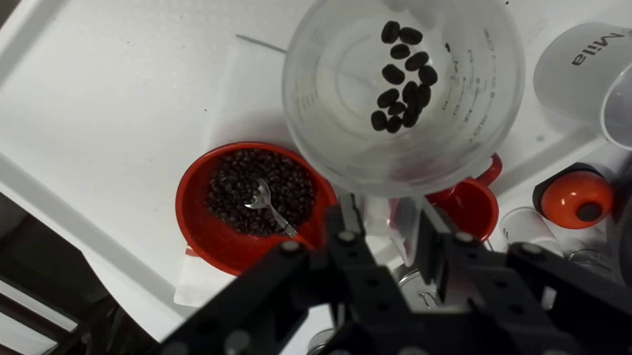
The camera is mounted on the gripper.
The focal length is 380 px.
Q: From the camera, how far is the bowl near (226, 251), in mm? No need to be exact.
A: Around 428 mm
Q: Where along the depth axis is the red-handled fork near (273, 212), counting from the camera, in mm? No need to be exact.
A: Around 417 mm
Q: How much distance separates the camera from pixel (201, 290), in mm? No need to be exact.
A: Around 501 mm
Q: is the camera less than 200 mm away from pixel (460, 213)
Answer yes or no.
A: No
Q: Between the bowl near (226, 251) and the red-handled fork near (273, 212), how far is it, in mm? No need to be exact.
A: Around 72 mm
